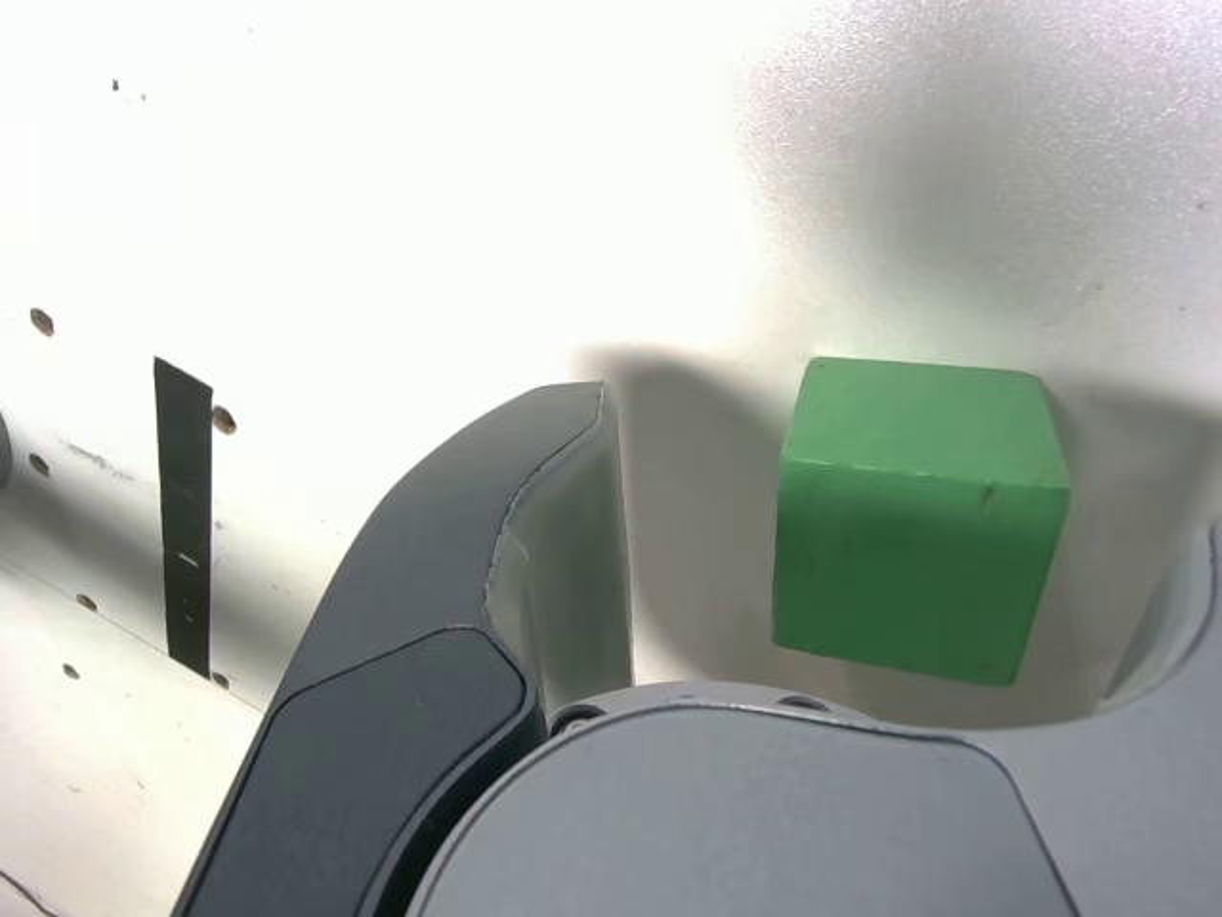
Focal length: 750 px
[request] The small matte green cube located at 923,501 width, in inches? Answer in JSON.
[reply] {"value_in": 1.5}
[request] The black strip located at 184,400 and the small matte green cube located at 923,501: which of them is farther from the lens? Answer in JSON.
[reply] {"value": "black strip"}
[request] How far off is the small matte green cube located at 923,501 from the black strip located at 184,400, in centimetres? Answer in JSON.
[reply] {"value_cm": 20.1}
